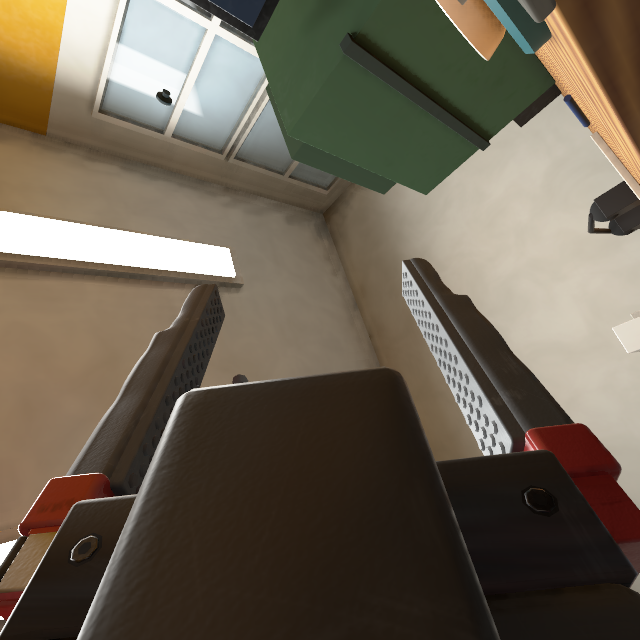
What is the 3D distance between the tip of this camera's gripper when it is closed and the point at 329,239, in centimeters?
412.1

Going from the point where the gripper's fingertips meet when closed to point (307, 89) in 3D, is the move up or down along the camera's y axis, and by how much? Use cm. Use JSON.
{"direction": "up", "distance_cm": 54.7}

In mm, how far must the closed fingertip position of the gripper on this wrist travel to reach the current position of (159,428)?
91

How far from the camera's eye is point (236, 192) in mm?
3596

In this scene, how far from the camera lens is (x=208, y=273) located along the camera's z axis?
110.68 inches

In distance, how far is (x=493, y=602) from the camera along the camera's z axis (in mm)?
45

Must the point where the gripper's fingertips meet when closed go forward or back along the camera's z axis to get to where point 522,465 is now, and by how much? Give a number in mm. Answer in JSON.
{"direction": "back", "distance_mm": 108}

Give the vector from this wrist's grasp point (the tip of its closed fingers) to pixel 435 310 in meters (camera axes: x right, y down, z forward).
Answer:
(0.042, 0.011, -0.045)

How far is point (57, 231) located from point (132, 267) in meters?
0.44

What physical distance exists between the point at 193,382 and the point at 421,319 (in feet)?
0.27

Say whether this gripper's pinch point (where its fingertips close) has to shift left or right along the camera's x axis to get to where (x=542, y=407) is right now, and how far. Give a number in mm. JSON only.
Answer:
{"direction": "right", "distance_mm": 53}

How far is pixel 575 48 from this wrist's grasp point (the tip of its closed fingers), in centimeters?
18.0

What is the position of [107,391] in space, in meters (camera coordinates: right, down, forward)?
(-1.181, 0.397, 2.095)

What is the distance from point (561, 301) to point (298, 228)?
8.078 feet

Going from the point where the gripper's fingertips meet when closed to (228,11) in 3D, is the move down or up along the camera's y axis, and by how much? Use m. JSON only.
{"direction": "up", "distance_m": 0.674}

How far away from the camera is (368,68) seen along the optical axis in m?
0.86

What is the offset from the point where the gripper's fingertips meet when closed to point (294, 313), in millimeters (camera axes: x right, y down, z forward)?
(-219, -43, 3126)

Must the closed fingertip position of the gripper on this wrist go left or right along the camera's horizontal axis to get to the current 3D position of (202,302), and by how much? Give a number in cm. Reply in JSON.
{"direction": "left", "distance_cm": 4.2}

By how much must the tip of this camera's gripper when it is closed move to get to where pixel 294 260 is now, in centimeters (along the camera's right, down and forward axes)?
(-24.2, -56.1, 347.4)

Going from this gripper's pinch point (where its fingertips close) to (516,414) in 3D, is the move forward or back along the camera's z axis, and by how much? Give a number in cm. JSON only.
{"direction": "back", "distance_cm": 8.7}
